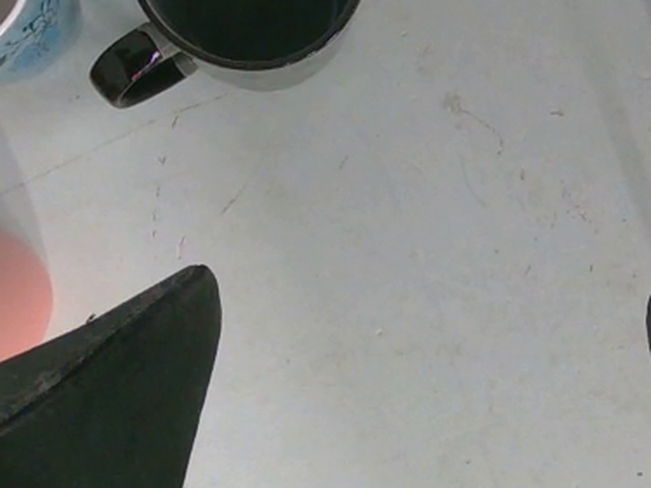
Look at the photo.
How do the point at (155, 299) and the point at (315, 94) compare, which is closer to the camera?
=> The point at (155, 299).
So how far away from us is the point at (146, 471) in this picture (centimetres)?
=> Approximately 12.1 centimetres.
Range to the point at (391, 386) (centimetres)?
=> Approximately 38.5 centimetres.
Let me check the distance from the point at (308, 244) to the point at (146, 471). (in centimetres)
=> Approximately 26.0 centimetres.
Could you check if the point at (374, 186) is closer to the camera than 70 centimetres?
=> Yes.
